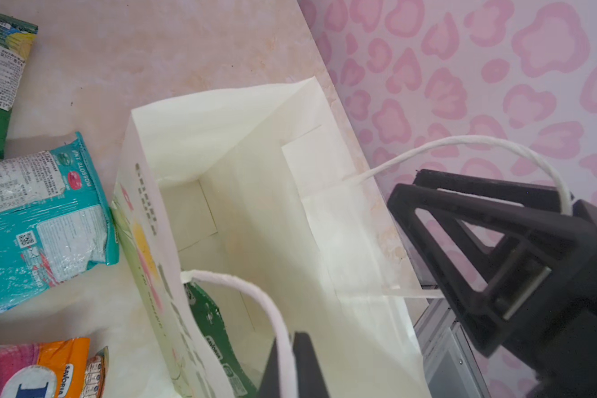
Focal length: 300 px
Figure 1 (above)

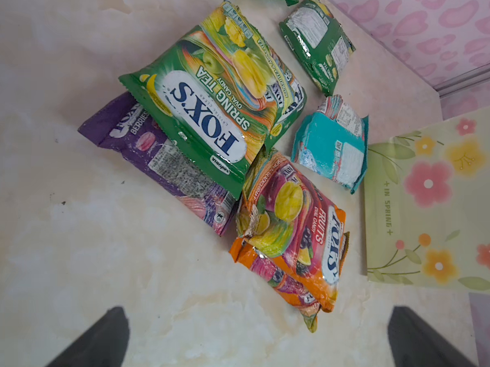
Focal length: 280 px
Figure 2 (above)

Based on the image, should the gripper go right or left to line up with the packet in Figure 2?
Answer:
Right.
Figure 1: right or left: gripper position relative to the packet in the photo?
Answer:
Right.
